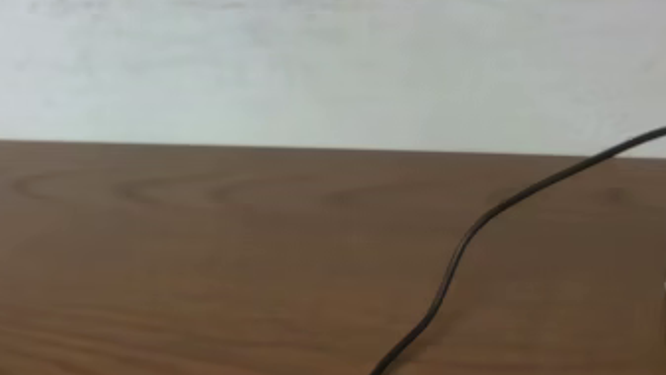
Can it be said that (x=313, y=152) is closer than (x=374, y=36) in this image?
No

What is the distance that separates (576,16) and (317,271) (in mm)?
311

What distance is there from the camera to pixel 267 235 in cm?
49.8

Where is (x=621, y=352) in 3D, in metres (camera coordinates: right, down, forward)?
(0.162, 0.092, 0.343)

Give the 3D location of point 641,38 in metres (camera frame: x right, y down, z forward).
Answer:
(0.261, -0.126, 0.535)

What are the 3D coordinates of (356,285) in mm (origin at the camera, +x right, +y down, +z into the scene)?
(16, 66, 428)

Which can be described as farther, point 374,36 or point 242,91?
point 242,91

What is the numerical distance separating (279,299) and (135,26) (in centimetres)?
34.0

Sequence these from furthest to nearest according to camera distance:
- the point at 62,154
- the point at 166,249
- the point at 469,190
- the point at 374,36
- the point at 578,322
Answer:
the point at 62,154
the point at 374,36
the point at 469,190
the point at 166,249
the point at 578,322

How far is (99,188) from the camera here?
0.606 meters

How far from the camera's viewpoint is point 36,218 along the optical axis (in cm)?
56.2

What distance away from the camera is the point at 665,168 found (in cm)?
54.4

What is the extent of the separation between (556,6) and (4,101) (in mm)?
557

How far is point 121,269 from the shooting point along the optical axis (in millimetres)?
472

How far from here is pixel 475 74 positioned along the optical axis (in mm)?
580

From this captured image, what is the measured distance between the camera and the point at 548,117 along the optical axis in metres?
0.583

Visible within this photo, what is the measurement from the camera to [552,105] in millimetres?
578

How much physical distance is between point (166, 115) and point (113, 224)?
16.4 cm

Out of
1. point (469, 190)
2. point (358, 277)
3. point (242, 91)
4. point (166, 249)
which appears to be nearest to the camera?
point (358, 277)

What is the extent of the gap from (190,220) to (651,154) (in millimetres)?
413

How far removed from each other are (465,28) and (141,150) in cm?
34.7

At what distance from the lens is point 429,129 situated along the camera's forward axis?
612mm
